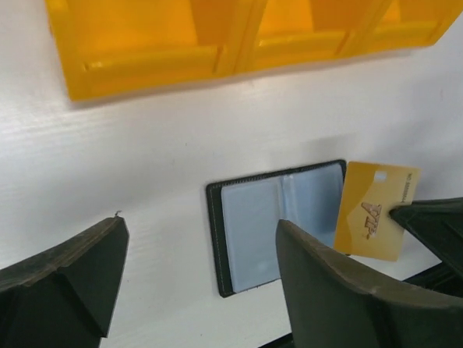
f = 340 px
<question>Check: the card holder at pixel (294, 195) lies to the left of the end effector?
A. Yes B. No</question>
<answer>B</answer>
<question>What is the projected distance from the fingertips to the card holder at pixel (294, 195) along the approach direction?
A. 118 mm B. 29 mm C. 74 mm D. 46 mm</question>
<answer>A</answer>
